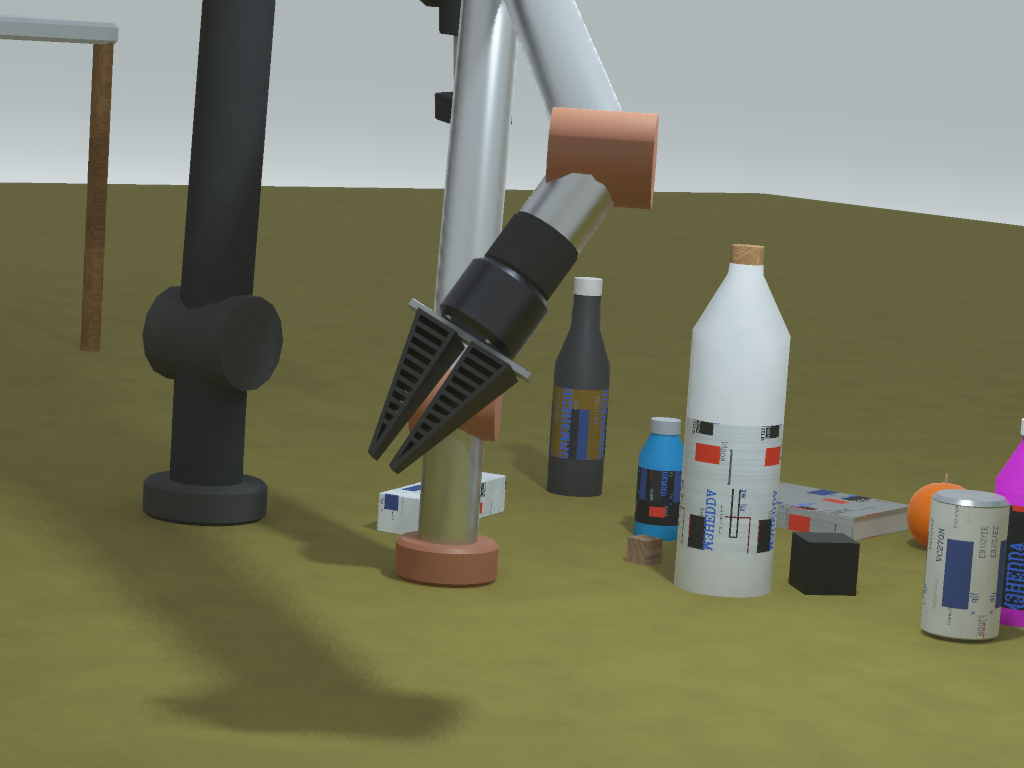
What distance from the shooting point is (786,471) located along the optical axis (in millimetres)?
3147

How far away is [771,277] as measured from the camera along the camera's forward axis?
572.2 centimetres

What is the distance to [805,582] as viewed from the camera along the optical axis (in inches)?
96.36

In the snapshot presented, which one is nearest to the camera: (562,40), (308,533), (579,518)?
(562,40)

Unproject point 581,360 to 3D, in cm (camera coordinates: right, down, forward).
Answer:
(7.4, -2.5, 286.9)

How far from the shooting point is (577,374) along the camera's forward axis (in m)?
2.87

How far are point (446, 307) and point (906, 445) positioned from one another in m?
1.59

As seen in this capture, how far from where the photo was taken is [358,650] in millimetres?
2124

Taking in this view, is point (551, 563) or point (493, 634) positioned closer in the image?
point (493, 634)

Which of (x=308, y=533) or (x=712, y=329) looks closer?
(x=712, y=329)

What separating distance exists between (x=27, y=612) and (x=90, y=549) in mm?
268

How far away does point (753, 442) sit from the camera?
94.54 inches

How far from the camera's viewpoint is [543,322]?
4567 millimetres

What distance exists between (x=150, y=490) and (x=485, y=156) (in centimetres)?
49.0

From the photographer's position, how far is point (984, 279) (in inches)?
237.05

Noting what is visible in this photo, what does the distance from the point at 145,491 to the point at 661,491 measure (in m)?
0.50

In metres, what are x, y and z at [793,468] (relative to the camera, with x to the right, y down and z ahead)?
(0.330, 0.099, 3.172)
